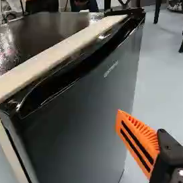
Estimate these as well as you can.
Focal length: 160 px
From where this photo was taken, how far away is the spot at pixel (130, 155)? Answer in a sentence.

From the viewpoint of this photo, the spot at pixel (130, 155) is 1.051 m away.

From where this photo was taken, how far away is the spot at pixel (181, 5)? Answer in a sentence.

From the viewpoint of this photo, the spot at pixel (181, 5) is 3.245 m away.

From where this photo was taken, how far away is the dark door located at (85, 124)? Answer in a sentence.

From the viewpoint of this photo, the dark door located at (85, 124) is 0.329 m away.

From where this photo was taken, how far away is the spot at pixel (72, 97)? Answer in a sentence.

From the viewpoint of this photo, the spot at pixel (72, 97) is 0.252 m away.

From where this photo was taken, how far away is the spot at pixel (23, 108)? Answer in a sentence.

From the viewpoint of this photo, the spot at pixel (23, 108) is 0.176 m away.

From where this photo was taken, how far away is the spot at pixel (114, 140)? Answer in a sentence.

From the viewpoint of this photo, the spot at pixel (114, 140) is 0.574 m away.

